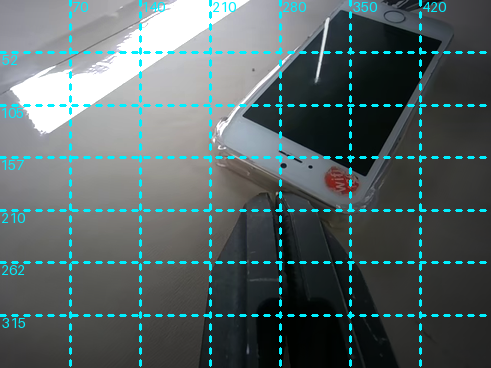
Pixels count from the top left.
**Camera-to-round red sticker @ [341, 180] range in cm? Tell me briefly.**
About 11 cm.

